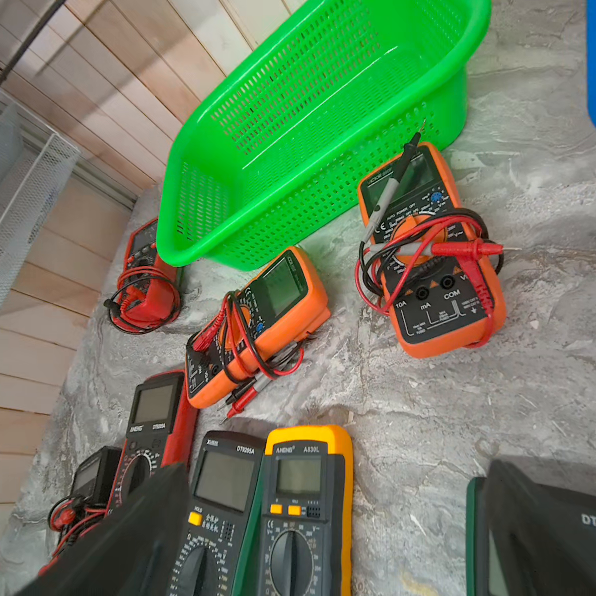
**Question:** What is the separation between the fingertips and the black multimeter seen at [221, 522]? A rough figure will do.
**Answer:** 239 millimetres.

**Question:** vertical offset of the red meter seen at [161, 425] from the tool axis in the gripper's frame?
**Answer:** Down by 189 millimetres.

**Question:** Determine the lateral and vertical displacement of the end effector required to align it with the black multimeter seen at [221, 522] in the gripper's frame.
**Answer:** Left by 98 millimetres, then down by 192 millimetres.

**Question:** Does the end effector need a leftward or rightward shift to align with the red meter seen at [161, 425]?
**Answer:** Left.

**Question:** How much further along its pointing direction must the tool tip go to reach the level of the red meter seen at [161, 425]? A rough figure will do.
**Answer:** 197 millimetres.

